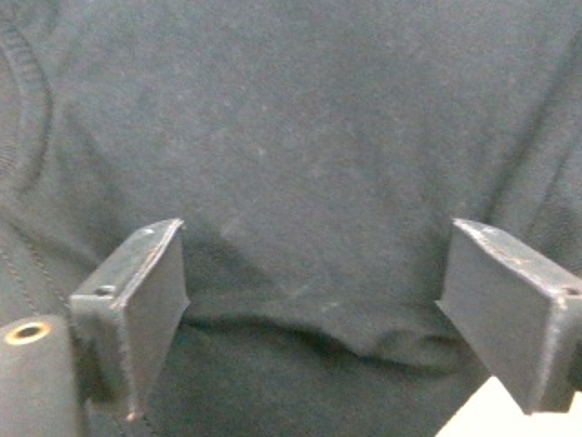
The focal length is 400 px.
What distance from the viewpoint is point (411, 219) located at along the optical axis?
100 mm

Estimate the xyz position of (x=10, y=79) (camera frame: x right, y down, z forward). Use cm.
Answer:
(-9.4, -4.7, 12.9)

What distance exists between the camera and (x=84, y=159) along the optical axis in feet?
0.336

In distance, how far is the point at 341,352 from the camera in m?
0.094

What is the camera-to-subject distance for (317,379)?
0.093m

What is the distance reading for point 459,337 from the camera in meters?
0.093

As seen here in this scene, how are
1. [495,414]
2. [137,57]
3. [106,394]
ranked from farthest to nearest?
[137,57]
[495,414]
[106,394]

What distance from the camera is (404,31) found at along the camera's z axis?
0.122 metres

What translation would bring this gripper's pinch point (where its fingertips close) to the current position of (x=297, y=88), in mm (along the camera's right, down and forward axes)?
(-4, -44, 1)

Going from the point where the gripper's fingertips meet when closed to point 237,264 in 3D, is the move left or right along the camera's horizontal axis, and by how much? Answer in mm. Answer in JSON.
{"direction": "left", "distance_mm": 19}

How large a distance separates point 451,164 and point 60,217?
10.1 cm

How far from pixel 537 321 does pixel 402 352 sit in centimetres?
3.4

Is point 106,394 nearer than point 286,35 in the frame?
Yes

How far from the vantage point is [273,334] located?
3.75 inches

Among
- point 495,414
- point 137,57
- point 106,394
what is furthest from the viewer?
point 137,57

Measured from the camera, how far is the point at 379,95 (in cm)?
11.2

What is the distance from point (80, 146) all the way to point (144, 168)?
0.019m

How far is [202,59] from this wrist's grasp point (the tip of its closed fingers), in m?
0.063

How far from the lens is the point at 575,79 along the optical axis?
11.3 centimetres

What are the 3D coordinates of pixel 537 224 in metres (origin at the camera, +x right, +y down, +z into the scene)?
(0.061, 0.002, 0.099)

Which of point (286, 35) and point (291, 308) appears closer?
point (291, 308)

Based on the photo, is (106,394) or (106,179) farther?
(106,179)

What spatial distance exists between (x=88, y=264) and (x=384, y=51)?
101 millimetres

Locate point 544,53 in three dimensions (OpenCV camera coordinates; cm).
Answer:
(7.5, -4.8, 11.7)

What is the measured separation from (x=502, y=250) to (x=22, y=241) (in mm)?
109

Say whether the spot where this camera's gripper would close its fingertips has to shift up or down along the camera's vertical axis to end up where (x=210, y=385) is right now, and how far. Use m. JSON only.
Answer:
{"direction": "down", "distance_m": 0.033}
